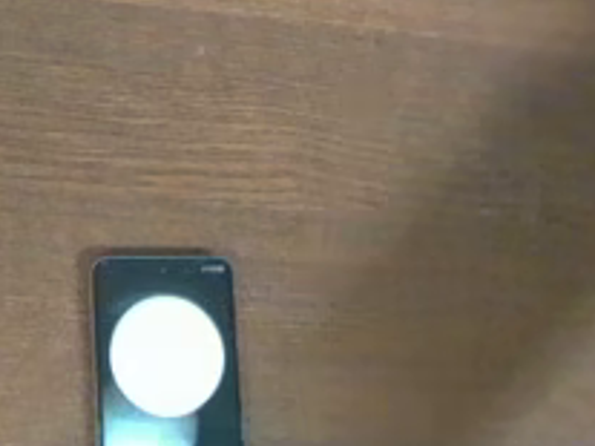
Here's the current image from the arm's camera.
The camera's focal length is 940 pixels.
1. Tell me the distance between the camera and the spot at pixel [228, 197].
A: 25.1 centimeters B: 48.3 centimeters
B
2. What's the depth of the spot at pixel [260, 424] in this frame?
A: 99.7 centimeters B: 46.3 centimeters
B
3. What's the as-the-crow-flies distance from the spot at pixel [446, 110] to the spot at pixel [360, 79]?
A: 2.5 centimeters B: 5.4 centimeters
B
4. I'm trying to figure out if the spot at pixel [446, 110] or the spot at pixel [294, 438] is closer to the camera. Which?
A: the spot at pixel [294, 438] B: the spot at pixel [446, 110]
A
5. How far is the spot at pixel [260, 424] to the spot at pixel [228, 197]?
A: 11.5 centimeters B: 6.9 centimeters C: 19.1 centimeters
A
6. How far does the spot at pixel [478, 113] lie from the point of view of this shot?
A: 230.9 centimeters B: 113.6 centimeters C: 55.9 centimeters
C
7. Are the camera and the spot at pixel [360, 79] separated by more than 30 centimeters?
A: Yes B: No
A
